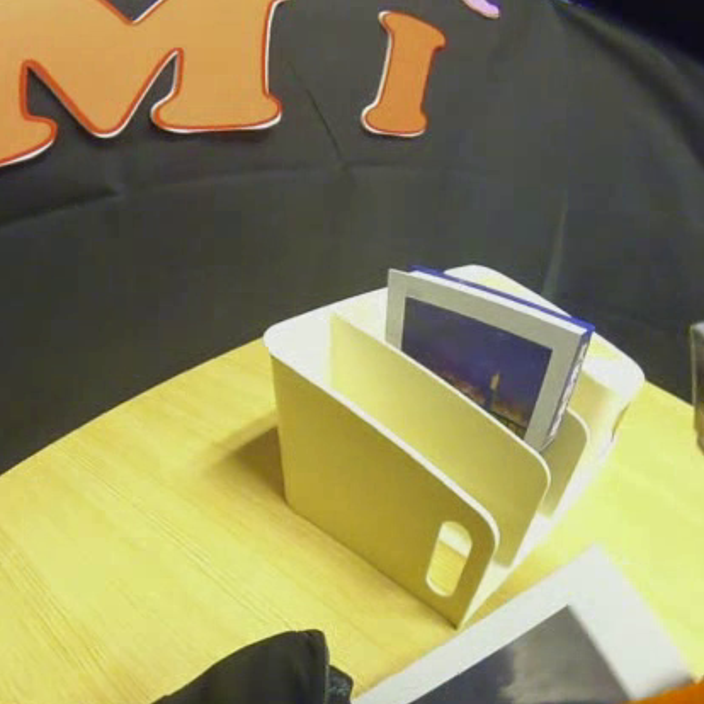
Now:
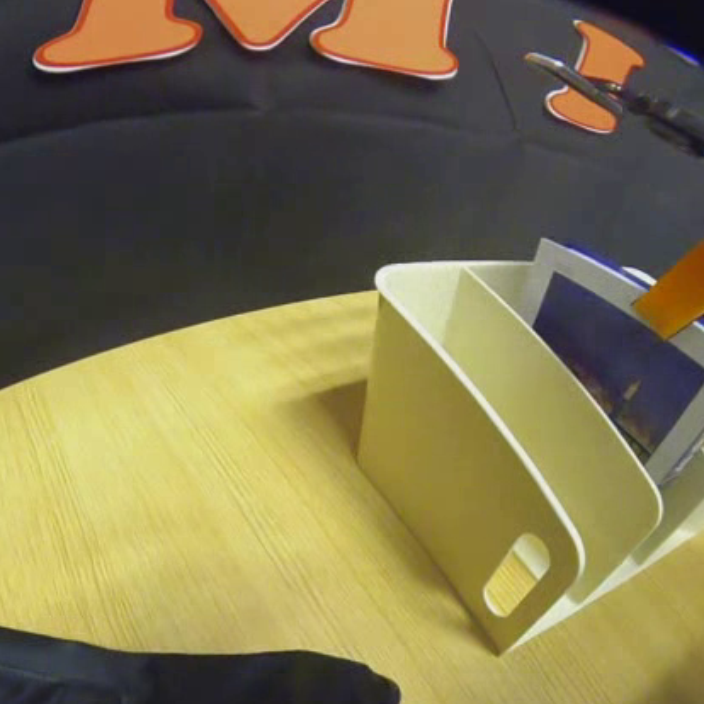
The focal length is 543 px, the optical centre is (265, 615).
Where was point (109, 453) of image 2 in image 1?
[67, 548]
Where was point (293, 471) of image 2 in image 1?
[233, 526]
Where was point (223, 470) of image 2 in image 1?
[173, 539]
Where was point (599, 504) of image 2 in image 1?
[495, 481]
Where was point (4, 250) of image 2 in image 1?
out of view
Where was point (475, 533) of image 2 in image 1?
[403, 534]
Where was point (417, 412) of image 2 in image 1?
[326, 448]
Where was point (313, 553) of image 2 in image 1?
[276, 591]
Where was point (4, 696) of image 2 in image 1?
out of view
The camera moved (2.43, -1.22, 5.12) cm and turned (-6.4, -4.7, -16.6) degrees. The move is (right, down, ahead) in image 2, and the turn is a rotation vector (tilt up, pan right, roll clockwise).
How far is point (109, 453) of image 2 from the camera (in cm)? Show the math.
Same point in image 1: (67, 548)
Lens distortion: too large to triangulate
Depth ≈ 46.2 cm
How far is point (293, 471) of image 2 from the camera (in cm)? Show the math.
Same point in image 1: (233, 526)
Lens distortion: too large to triangulate
Depth ≈ 44.8 cm
